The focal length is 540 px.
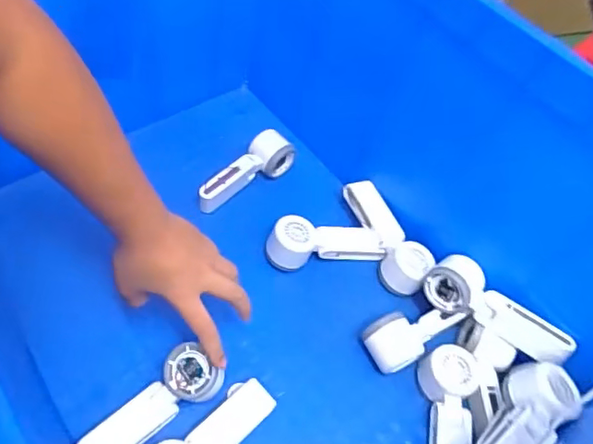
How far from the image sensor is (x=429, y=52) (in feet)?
2.164

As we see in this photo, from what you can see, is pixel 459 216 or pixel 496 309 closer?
pixel 496 309

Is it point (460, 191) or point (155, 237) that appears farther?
point (460, 191)

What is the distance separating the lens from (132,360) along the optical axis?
2.071 feet

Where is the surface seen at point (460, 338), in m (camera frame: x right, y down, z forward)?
(0.208, 0.147, 0.733)

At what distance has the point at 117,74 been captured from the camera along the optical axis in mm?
778

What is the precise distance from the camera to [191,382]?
58.3cm

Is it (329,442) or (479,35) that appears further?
(329,442)

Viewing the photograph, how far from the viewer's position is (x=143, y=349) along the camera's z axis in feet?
2.103

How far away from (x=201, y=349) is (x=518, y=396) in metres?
0.337

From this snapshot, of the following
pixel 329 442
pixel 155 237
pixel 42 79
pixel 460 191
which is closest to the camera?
pixel 42 79

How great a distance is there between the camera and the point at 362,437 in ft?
2.107

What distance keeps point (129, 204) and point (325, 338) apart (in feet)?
1.072

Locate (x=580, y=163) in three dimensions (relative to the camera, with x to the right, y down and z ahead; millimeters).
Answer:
(282, -60, 565)

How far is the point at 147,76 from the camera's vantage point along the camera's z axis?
835 millimetres

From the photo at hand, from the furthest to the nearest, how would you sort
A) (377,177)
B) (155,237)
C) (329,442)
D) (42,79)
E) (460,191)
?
(377,177), (460,191), (329,442), (155,237), (42,79)

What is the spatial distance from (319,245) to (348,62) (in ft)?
0.893

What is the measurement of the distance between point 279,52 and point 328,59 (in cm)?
9.1

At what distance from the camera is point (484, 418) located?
2.131 ft

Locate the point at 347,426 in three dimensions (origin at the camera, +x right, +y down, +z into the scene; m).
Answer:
(0.055, 0.231, 0.645)

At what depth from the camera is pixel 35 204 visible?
69.1 cm

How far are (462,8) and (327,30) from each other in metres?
0.241

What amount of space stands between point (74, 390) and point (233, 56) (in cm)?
54.2
